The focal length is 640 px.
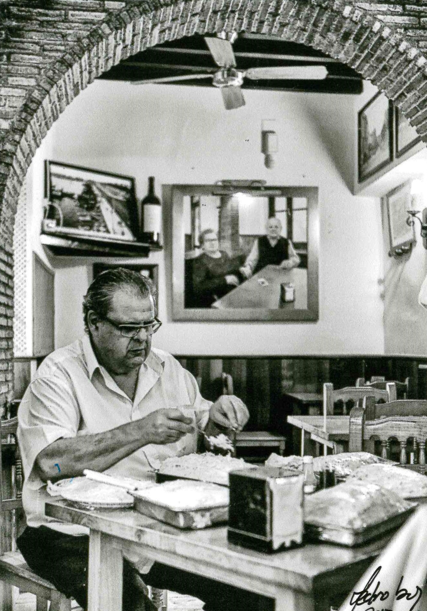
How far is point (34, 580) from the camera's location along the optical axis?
6.61 ft

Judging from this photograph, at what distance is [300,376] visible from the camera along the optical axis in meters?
7.01

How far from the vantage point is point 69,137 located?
22.7 feet

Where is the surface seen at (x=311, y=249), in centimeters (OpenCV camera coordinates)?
(109, -62, 710)

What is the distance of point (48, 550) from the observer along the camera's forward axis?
6.51 ft

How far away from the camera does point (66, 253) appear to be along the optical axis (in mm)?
6399

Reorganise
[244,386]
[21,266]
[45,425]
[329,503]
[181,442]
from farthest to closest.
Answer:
[244,386], [21,266], [181,442], [45,425], [329,503]

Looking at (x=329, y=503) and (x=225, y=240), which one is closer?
(x=329, y=503)

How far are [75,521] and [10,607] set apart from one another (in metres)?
1.02

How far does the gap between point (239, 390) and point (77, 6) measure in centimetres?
450

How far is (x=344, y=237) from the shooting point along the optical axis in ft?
23.8

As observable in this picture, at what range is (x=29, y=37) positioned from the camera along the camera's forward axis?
132 inches

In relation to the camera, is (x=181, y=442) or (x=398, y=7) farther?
(x=398, y=7)

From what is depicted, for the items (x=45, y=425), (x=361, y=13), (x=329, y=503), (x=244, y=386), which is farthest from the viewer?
(x=244, y=386)

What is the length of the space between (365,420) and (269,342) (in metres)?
4.60

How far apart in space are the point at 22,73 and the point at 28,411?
2.14 meters

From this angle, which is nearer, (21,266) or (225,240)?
(21,266)

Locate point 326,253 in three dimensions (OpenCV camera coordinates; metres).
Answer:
(1.27, -0.59, 7.21)

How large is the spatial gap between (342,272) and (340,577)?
6.32 metres

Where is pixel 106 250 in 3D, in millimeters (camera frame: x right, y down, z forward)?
(-1066, -542, 6392)

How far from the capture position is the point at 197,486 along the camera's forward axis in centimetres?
149

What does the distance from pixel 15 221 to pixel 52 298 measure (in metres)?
2.09

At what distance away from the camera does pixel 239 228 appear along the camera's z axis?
7068 mm
